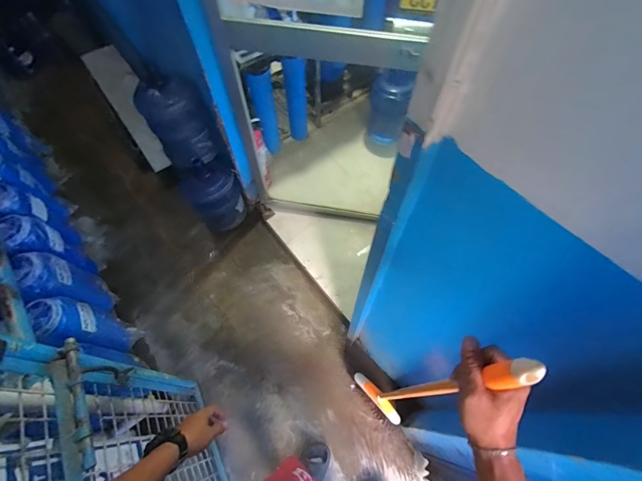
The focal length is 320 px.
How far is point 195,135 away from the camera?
4.765 feet

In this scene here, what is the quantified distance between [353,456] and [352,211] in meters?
1.169

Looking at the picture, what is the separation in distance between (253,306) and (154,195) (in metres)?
0.966

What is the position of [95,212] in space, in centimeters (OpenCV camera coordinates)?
(-138.7, -17.0, 195.2)

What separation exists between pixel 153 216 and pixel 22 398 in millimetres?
1479

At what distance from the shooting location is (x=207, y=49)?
1.158 meters

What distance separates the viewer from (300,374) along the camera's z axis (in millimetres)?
1518

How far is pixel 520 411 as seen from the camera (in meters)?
0.368

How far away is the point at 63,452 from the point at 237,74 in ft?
4.070

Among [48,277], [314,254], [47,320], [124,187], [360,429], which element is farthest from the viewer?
[124,187]

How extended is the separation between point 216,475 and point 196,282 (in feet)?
2.904

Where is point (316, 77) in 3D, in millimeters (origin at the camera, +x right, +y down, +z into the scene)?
(-29, -1023, 1991)

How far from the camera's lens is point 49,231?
4.124ft

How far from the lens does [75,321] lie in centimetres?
106.4

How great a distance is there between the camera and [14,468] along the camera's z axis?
0.515 meters

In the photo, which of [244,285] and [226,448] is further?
[244,285]

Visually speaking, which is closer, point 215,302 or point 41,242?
point 41,242

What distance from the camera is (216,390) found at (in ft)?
4.821

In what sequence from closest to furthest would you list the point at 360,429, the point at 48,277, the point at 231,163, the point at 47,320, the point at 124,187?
the point at 47,320
the point at 48,277
the point at 360,429
the point at 231,163
the point at 124,187

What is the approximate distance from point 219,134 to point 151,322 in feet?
3.270

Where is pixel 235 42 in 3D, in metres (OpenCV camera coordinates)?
(-0.322, -0.745, 1.194)

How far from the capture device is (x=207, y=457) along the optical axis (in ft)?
3.921
